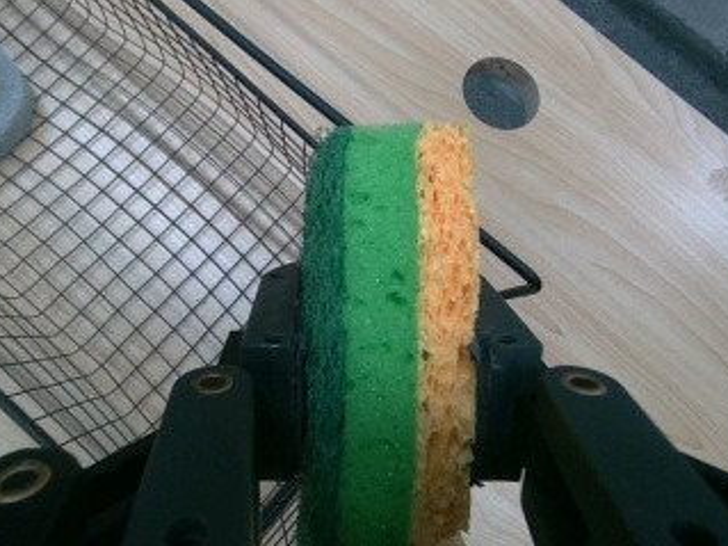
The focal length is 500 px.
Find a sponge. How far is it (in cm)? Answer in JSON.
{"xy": [391, 277], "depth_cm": 7.3}
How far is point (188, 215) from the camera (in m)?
0.261
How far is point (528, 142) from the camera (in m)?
0.296
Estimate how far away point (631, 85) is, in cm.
31.4
